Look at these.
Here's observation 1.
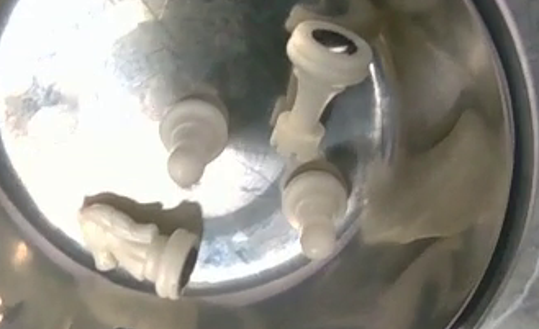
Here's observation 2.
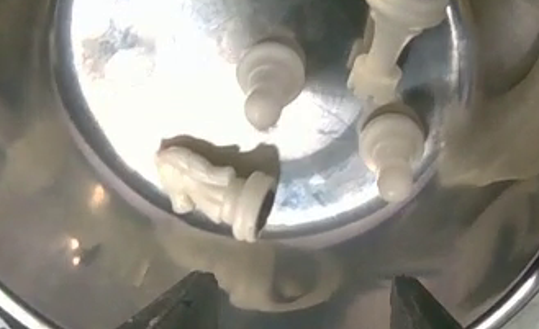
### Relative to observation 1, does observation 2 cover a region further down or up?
down

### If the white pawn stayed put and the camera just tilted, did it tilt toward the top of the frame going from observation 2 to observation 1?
yes

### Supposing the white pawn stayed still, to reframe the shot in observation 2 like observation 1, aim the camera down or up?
up

